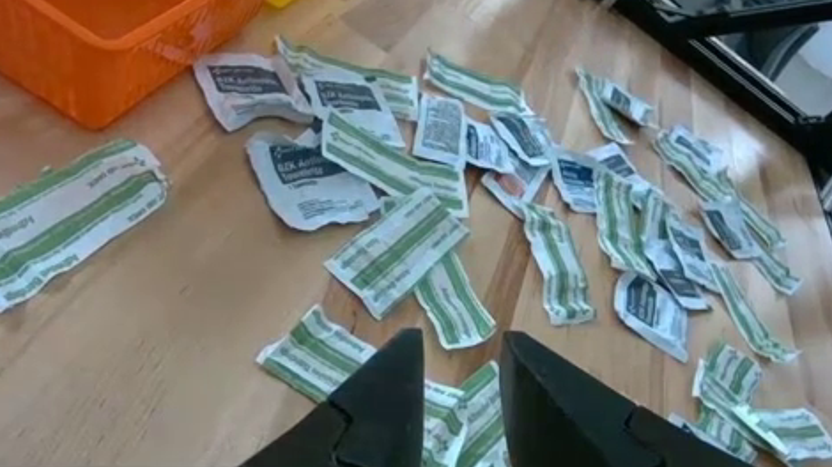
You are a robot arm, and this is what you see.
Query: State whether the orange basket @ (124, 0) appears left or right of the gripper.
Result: Left.
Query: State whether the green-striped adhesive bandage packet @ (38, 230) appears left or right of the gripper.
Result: Left.
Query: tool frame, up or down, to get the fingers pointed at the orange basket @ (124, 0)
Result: Up.
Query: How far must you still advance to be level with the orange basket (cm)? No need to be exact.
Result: 21cm.
